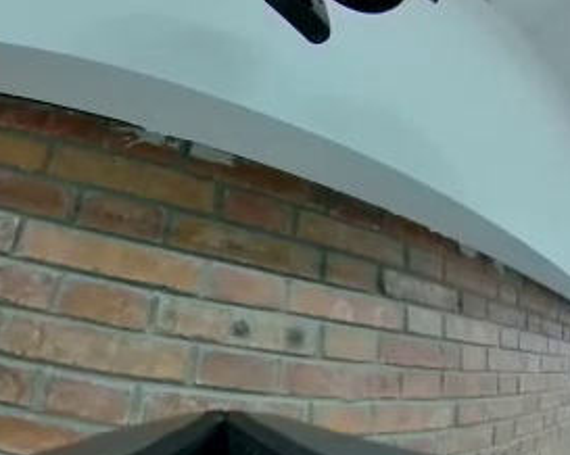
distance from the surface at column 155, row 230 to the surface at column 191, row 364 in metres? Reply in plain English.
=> Straight-line distance, the surface at column 155, row 230 to the surface at column 191, row 364: 0.175 metres.
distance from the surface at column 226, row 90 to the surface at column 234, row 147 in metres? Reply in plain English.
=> Straight-line distance, the surface at column 226, row 90 to the surface at column 234, row 147: 0.088 metres.
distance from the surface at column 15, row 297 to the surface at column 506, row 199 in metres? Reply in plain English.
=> Straight-line distance, the surface at column 15, row 297 to the surface at column 506, row 199: 0.781 metres.
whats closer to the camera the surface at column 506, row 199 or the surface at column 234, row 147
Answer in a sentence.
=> Out of the surface at column 506, row 199 and the surface at column 234, row 147, closest to the camera is the surface at column 234, row 147.
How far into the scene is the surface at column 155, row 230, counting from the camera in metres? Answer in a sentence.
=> In this image, the depth of the surface at column 155, row 230 is roughly 0.373 metres.
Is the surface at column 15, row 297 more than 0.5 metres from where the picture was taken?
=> Nope
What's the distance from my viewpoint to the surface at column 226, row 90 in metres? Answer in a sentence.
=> The surface at column 226, row 90 is at a depth of 0.314 metres.
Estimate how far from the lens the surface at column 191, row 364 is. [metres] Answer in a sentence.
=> The camera's distance to the surface at column 191, row 364 comes out to 0.346 metres.
